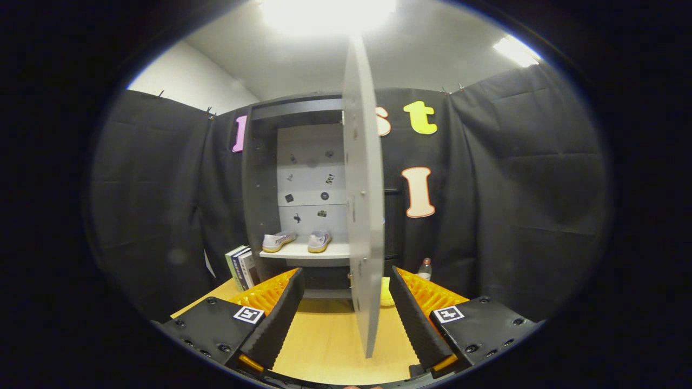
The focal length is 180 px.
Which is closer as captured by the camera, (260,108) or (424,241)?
(260,108)

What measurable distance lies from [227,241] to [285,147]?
0.81 meters

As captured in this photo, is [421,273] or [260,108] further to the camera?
[421,273]

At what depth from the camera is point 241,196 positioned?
94.0 cm

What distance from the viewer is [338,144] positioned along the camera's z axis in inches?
31.96

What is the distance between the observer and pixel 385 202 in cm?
92.3

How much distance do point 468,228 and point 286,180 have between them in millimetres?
1038

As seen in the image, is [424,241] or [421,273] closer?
[421,273]

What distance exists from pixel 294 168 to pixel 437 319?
85.1 centimetres

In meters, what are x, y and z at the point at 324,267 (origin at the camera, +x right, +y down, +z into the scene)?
(-0.131, 0.374, 0.812)

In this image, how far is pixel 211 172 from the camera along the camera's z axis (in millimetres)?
926

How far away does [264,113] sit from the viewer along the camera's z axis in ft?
1.64

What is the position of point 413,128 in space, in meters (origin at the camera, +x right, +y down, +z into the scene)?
(0.360, -0.484, 0.896)

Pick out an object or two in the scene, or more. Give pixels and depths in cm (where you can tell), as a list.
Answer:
- open cabinet door (363,216)
- cabinet shelf (303,251): 59.3 cm
- wooden bench (330,346)

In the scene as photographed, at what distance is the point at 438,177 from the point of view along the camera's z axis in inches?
35.16

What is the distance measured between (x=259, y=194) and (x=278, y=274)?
1.362ft

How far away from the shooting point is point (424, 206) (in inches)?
35.77

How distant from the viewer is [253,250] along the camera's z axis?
1.740ft
